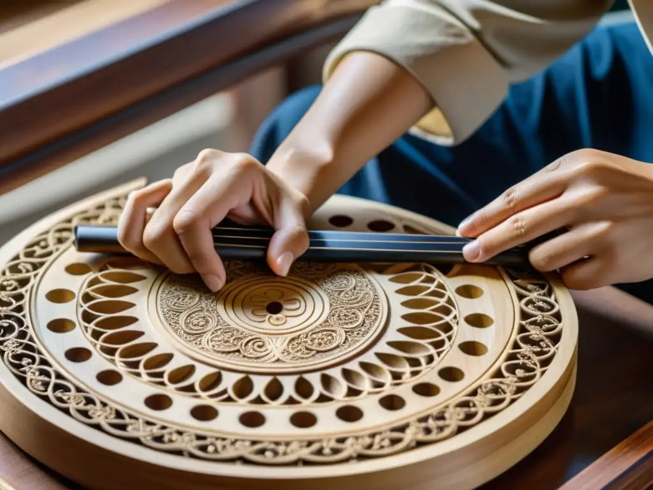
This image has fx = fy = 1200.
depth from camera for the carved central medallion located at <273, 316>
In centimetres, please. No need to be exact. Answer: Roughly 90 centimetres.
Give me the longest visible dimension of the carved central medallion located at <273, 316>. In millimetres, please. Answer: close to 170 millimetres
